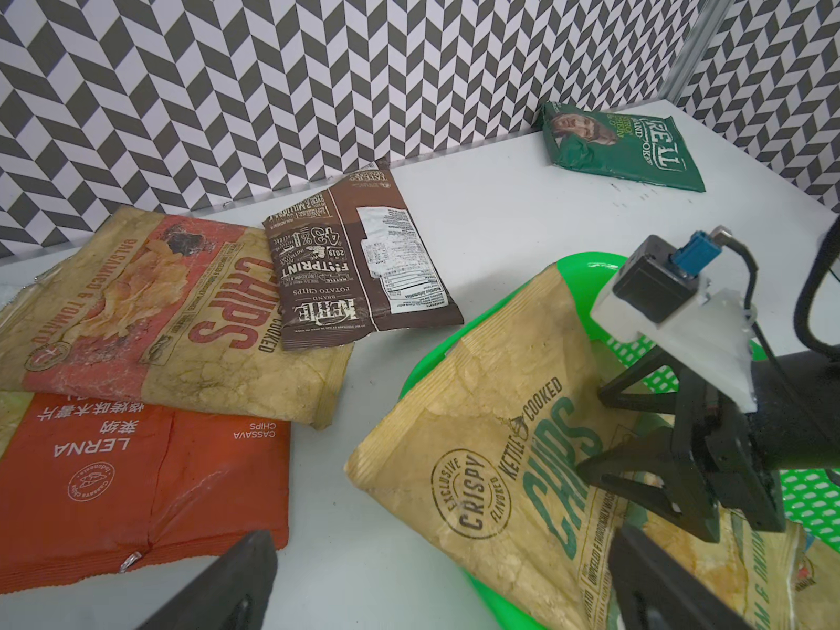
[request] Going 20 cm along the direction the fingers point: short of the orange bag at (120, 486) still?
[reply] nope
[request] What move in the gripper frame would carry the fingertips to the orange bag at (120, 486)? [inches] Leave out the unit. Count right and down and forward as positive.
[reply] (-8.1, 4.3, 4.3)
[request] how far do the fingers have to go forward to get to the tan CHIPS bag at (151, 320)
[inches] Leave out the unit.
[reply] 8.1
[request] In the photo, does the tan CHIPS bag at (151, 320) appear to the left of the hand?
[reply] yep
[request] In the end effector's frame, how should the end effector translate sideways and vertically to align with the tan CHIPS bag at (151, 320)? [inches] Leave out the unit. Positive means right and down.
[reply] (-8.9, 1.4)
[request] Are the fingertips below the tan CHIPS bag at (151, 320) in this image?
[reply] yep
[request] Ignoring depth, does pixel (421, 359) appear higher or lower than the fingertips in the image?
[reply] higher
